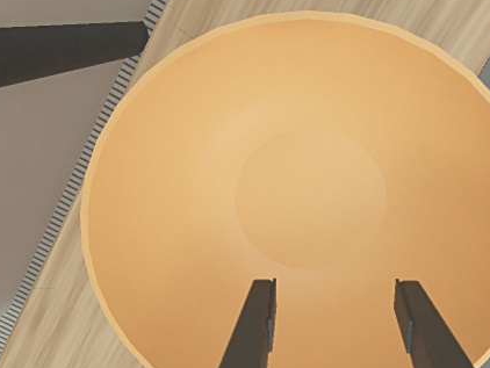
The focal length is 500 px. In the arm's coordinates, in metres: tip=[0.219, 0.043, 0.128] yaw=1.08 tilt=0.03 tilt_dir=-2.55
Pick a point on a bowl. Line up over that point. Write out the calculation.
Bowl: pixel (311, 204)
Where the gripper would land: (329, 185)
Offset right in the picture ≈ -0.009 m
Offset up in the picture ≈ -0.011 m
Picture right, in the arm's axes = (cos(yaw), sin(yaw)) = (cos(1.08), sin(1.08)) = (0.471, 0.882)
Picture up, in the arm's axes = (-sin(yaw), cos(yaw)) = (-0.882, 0.471)
Move = offset right * picture right + offset up * picture up = -0.009 * (0.471, 0.882) + (-0.011) * (-0.882, 0.471) = (0.005, -0.013) m
Goal = tip + move = (0.219, 0.043) + (0.005, -0.013) = (0.224, 0.030) m
Length of the move = sqrt(0.005^2 + (-0.013)^2) = 0.014 m
Lined up before moving (within 0.02 m)? 0.014 < 0.02, so yes
